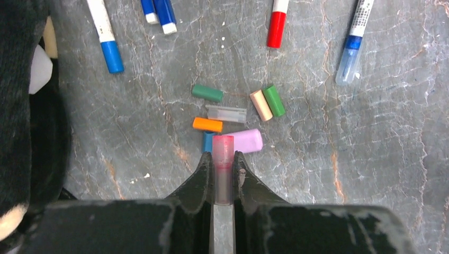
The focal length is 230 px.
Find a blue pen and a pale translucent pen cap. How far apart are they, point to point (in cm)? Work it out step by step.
Blue pen: at (351, 55), depth ≈ 20.2 cm
Pale translucent pen cap: at (226, 114), depth ≈ 23.7 cm
Offset in the image plane ≈ 12.2 cm
Depth offset = 23.7 - 20.2 = 3.5 cm
Straight-line distance = √(offset in the image plane² + depth offset²) = √(12.2² + 3.5²) = 12.7 cm
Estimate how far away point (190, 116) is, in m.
0.251
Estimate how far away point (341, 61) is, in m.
0.209
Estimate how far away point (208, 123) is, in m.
0.242
